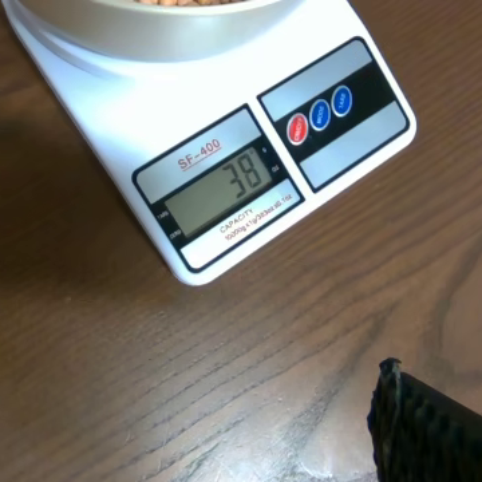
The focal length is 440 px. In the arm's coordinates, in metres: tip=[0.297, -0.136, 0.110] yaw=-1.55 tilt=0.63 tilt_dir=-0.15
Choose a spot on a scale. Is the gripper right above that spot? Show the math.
Scale: at (236, 134)
Going straight down, the gripper lands at: (149, 351)
Offset right in the picture ≈ 0.037 m
Offset up in the picture ≈ 0.103 m
Picture right, in the arm's axes = (cos(yaw), sin(yaw)) = (cos(-1.55), sin(-1.55)) = (0.021, -1.000)
Picture up, in the arm's axes = (-sin(yaw), cos(yaw)) = (1.000, 0.021)
Move = offset right · picture right + offset up · picture up = 0.037 · (0.021, -1.000) + 0.103 · (1.000, 0.021) = (0.104, -0.035) m
New position = tip + move = (0.297, -0.136) + (0.104, -0.035) = (0.401, -0.171) m
Distance to move = √(0.104² + (-0.035)²) = 0.110 m
Lined up (within 0.02 m)? 0.110 ≥ 0.02, so no
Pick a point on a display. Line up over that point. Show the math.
Display: at (226, 186)
Going straight down, the gripper lands at: (149, 351)
Offset right in the picture ≈ 0.034 m
Offset up in the picture ≈ 0.077 m
Picture right, in the arm's axes = (cos(yaw), sin(yaw)) = (cos(-1.55), sin(-1.55)) = (0.021, -1.000)
Picture up, in the arm's axes = (-sin(yaw), cos(yaw)) = (1.000, 0.021)
Move = offset right · picture right + offset up · picture up = 0.034 · (0.021, -1.000) + 0.077 · (1.000, 0.021) = (0.078, -0.032) m
New position = tip + move = (0.297, -0.136) + (0.078, -0.032) = (0.375, -0.168) m
Distance to move = √(0.078² + (-0.032)²) = 0.084 m
Already lined up (within 0.02 m)? 0.084 ≥ 0.02, so no
